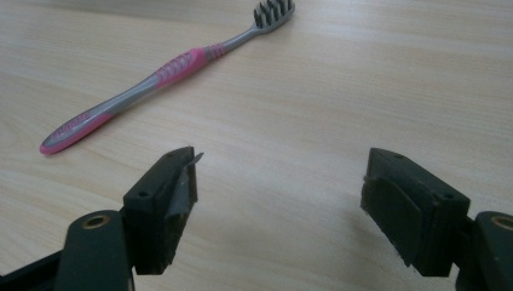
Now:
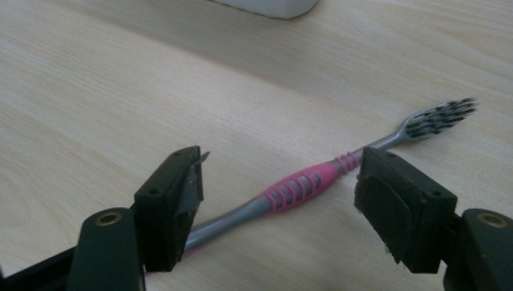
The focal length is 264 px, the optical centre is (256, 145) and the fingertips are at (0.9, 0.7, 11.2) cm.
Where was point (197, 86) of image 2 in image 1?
[122, 33]
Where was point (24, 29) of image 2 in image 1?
[4, 23]
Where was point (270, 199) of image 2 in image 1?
[160, 76]
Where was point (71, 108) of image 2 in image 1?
[32, 61]
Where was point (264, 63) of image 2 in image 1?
[167, 11]
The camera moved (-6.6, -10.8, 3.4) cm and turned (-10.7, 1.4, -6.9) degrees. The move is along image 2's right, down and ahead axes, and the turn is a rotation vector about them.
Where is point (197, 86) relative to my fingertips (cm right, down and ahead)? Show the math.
Same point in image 1: (122, 33)
Lens distortion: small
Without the rotation = (122, 33) rotated by (10.7, -1.4, 6.9) degrees = (117, -52)
Disparity in y = -52 - 86 = -138 px
Pixels from centre = -52 - 145 = -197 px
Depth = (focal length * move down - pixels from centre * move ahead) / disparity = (264 * (-10.8) - (-197) * 3.4) / (-138) = (-2851.2 - (-669.8)) / (-138) = -2181.4 / (-138) = 15.8 cm
Right of the camera = (x - centre x) * depth / focal length = (197 - 256) * 15.8 / 264 = -3.5 cm
Down from the camera = (y - centre y) * depth / focal length = (86 - 145) * 15.8 / 264 = -3.5 cm
From the fingertips = (right, down, depth) - fingertips = (-3.5, -3.5, 15.8) - (0.9, 0.7, 11.2) = (-4.4, -4.2, 4.6) cm
Would closing now pinch that exact spot? no
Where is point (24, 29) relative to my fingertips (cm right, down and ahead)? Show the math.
Same point in image 1: (4, 23)
Lens distortion: small
Without the rotation = (4, 23) rotated by (10.7, -1.4, 6.9) degrees = (-20, -84)
Disparity in y = -84 - 29 = -113 px
Pixels from centre = -84 - 145 = -229 px
Depth = (focal length * move down - pixels from centre * move ahead) / disparity = (264 * (-10.8) - (-229) * 3.4) / (-113) = (-2851.2 - (-778.6)) / (-113) = -2072.6 / (-113) = 18.3 cm
Right of the camera = (x - centre x) * depth / focal length = (24 - 256) * 18.3 / 264 = -16.1 cm
Down from the camera = (y - centre y) * depth / focal length = (29 - 145) * 18.3 / 264 = -8.0 cm
From the fingertips = (right, down, depth) - fingertips = (-16.1, -8.0, 18.3) - (0.9, 0.7, 11.2) = (-17.0, -8.7, 7.1) cm
Would closing now pinch that exact spot? no
